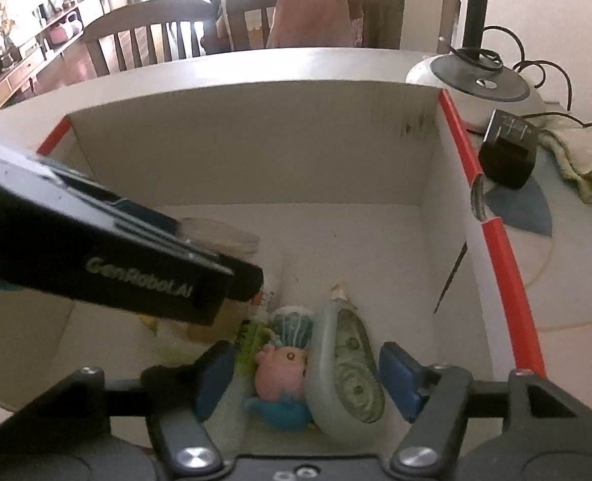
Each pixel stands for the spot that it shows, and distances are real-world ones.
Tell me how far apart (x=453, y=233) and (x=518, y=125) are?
18.8 centimetres

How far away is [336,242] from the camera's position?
0.28 meters

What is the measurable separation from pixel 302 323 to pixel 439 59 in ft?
1.26

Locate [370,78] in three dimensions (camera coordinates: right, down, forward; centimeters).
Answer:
(9.4, -21.0, 44.7)

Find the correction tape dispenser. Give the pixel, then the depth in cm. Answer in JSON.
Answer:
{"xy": [346, 366], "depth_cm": 18.2}

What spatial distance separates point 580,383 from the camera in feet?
0.61

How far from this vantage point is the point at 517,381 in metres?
0.08

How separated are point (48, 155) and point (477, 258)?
273mm

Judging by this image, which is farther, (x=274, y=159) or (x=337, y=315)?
(x=274, y=159)

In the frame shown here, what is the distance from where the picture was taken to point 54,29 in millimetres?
2685

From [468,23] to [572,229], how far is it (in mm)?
285

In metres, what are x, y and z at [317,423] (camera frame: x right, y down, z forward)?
(0.010, 0.090, 0.170)

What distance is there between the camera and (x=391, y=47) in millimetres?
877

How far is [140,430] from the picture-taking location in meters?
0.18

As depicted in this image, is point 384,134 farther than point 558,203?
No

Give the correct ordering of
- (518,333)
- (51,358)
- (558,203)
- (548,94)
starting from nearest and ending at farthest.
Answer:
(518,333) → (51,358) → (558,203) → (548,94)

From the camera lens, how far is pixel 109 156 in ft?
0.90

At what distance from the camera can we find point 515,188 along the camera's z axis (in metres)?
0.30
